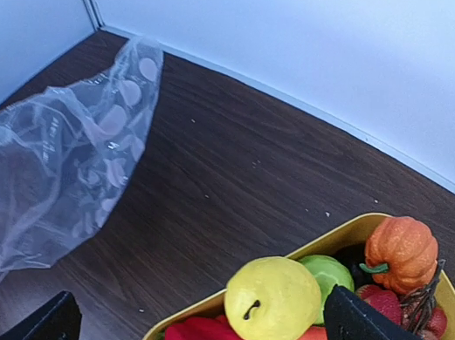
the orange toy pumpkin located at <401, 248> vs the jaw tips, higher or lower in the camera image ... Higher
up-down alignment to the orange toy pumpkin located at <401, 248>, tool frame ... Down 7.5cm
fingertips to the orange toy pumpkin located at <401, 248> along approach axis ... 9.7cm
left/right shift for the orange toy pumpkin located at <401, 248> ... Right 17.8cm
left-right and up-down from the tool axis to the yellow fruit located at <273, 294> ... Right 5.2cm; down 8.1cm
